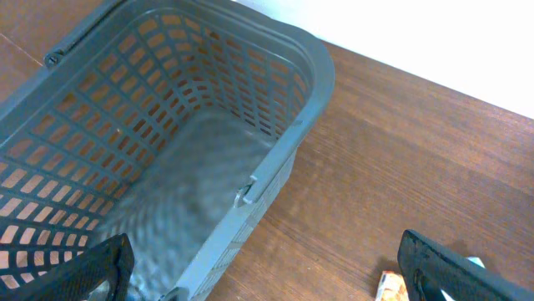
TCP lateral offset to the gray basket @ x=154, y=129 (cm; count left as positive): 20
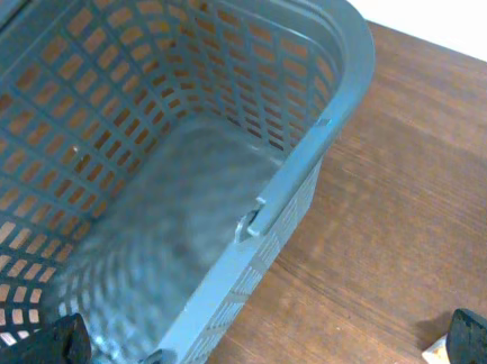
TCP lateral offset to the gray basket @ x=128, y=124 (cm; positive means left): 18
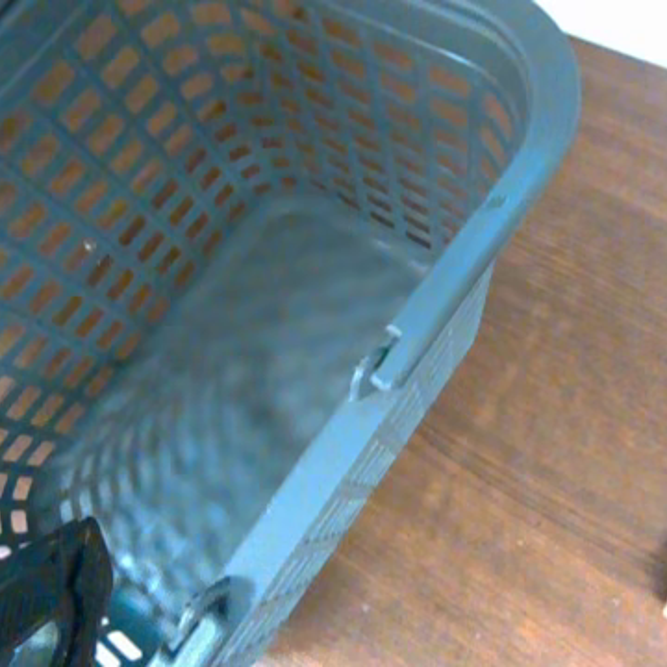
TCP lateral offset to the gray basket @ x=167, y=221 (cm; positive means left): 19
